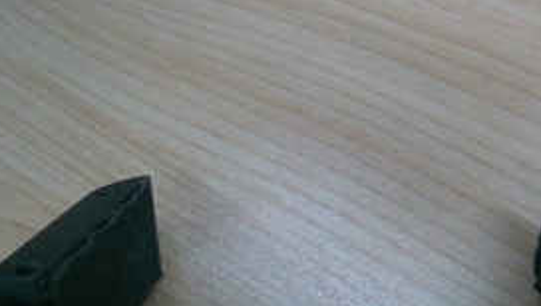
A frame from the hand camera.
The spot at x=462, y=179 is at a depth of 4.1 inches.
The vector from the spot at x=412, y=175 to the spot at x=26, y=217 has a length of 3.8 inches.
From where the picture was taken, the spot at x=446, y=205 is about 4.0 inches away.
